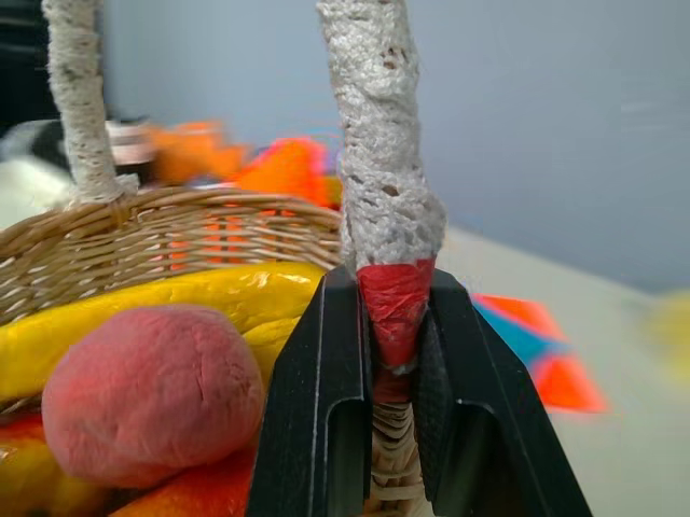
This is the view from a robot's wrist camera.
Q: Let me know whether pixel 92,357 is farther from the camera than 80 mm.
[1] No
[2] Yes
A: [2]
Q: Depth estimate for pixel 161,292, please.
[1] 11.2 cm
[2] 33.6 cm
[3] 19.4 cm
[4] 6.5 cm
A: [3]
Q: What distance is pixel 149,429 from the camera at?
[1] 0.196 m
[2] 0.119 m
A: [2]
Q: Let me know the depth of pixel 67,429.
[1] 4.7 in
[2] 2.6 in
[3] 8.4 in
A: [1]
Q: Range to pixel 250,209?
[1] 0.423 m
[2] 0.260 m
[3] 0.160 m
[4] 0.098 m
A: [2]
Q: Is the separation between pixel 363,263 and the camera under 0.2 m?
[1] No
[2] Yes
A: [2]
